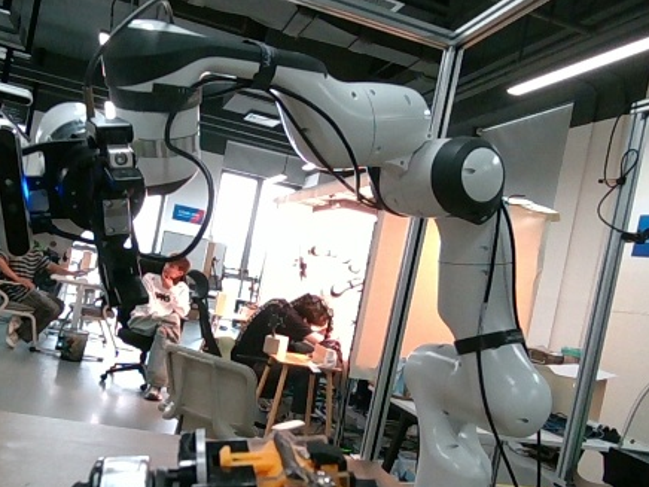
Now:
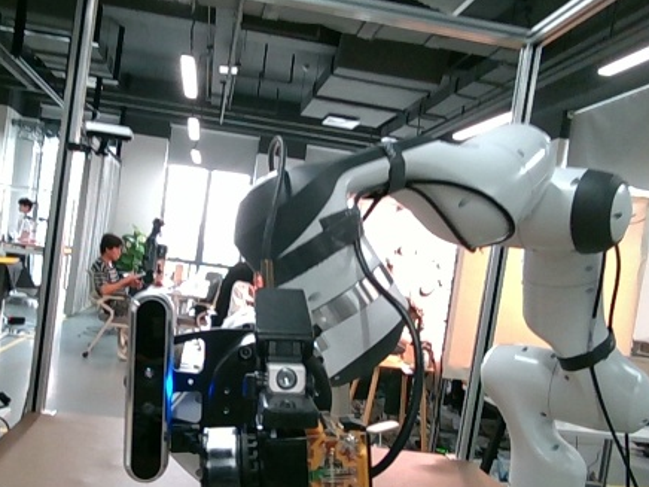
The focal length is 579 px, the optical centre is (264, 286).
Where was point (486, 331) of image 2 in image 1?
[395, 334]
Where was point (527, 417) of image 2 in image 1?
[432, 416]
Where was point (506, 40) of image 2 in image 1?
[430, 40]
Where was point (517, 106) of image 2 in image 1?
[437, 106]
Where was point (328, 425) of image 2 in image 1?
moved
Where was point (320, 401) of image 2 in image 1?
moved
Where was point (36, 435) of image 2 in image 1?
out of view
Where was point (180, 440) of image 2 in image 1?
moved
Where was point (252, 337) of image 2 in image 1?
moved
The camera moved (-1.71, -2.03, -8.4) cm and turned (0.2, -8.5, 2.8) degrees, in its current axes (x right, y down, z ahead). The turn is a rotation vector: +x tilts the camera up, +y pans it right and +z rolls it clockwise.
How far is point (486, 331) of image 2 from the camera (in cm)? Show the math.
Same point in image 1: (395, 334)
Lens distortion: small
Corrected for the turn = (395, 334) rotated by (-0.2, 8.5, -2.8) degrees = (492, 329)
Disparity in x = 492 - 486 = 6 px, too small to triangulate
Depth ≈ 166.7 cm
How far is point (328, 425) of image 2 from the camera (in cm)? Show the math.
Same point in image 1: it moved, so can't triangulate
Depth ≈ 33.7 cm
